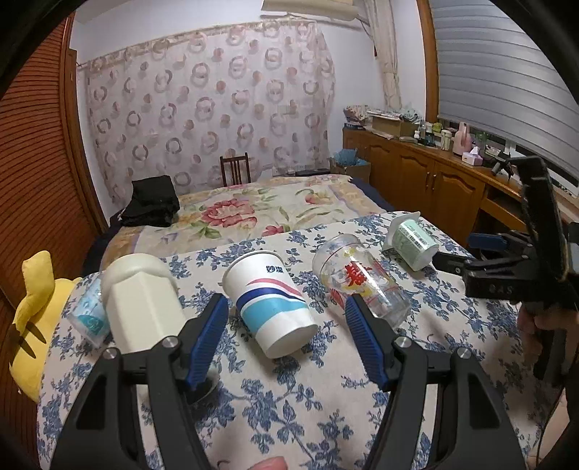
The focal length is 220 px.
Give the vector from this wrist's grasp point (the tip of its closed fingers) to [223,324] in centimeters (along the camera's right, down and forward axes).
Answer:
(-3.3, 0.9, -2.5)

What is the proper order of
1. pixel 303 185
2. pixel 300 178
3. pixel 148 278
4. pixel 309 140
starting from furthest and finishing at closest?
pixel 309 140 > pixel 300 178 > pixel 303 185 > pixel 148 278

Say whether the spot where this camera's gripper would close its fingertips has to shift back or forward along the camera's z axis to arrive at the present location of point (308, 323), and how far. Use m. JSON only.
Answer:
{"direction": "forward", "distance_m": 0.038}

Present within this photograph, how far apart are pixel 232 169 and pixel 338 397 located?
1.953 meters

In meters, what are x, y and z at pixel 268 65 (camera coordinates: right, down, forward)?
(-0.167, -1.479, 1.449)

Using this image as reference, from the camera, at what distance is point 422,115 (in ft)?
4.561

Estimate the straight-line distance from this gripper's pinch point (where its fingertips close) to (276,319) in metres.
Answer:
0.043

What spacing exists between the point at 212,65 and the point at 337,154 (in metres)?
1.342

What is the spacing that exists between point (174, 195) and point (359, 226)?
968 mm

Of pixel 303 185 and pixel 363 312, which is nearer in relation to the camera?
pixel 363 312

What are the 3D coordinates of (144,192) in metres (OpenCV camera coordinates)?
(-0.749, -0.247, 0.965)

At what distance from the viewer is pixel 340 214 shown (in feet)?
3.102

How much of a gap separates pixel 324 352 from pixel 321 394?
1.67 inches

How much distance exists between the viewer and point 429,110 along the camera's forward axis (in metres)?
1.304

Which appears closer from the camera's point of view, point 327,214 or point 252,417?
point 252,417

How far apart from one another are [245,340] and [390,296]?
14.3cm

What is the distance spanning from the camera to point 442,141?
3.930 feet

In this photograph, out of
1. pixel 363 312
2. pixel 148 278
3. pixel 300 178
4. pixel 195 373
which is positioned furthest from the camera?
pixel 300 178

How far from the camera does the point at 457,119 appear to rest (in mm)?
1159

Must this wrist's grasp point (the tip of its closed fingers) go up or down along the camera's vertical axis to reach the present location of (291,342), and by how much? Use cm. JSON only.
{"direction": "down", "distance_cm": 4.9}

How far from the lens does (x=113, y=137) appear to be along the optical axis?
1.320 m

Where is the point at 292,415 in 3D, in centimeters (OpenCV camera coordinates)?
(0.3, 14.0, 13.6)

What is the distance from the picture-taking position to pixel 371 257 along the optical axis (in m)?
0.210

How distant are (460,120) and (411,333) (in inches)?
72.43

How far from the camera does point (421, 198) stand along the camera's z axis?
127.7 cm

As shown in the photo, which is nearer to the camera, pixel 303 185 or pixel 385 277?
pixel 385 277

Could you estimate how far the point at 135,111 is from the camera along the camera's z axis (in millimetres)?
1296
